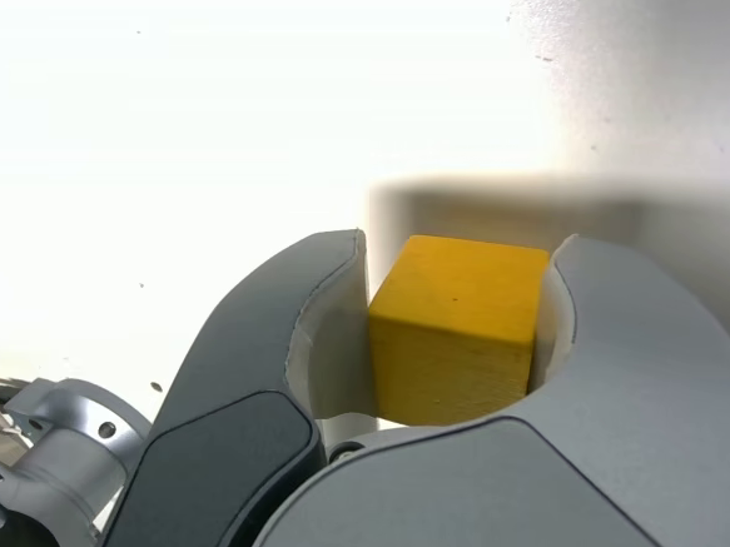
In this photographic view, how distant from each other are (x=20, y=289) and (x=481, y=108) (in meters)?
0.297

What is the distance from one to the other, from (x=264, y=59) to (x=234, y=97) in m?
0.019

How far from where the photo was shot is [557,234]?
0.150 metres

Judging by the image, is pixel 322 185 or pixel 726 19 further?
pixel 322 185

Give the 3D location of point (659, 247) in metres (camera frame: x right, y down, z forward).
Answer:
(0.086, -0.008, 0.141)

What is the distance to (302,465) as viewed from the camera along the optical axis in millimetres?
65

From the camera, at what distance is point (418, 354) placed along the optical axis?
11.2 centimetres

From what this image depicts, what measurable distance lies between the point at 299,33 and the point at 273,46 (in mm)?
11

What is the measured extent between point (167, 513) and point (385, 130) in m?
0.122

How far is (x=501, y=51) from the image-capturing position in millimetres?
128

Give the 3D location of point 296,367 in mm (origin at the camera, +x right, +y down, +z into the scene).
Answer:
(-11, 16, 81)

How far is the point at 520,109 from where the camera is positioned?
13.4cm

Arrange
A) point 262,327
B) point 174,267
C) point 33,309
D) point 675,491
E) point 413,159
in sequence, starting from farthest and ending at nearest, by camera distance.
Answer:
point 33,309, point 174,267, point 413,159, point 262,327, point 675,491

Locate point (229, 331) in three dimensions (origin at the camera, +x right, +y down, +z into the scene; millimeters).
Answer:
(-24, 10, 87)

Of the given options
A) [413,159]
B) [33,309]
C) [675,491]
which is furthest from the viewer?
[33,309]

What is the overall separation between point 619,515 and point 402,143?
0.401 ft

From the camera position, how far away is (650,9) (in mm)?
112

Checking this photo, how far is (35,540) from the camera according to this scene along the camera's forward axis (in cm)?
28.7

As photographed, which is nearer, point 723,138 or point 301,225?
point 723,138

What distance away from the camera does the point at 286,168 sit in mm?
174

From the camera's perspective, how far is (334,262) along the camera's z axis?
0.102m

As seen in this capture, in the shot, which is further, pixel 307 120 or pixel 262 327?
pixel 307 120

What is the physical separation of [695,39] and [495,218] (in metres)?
0.066
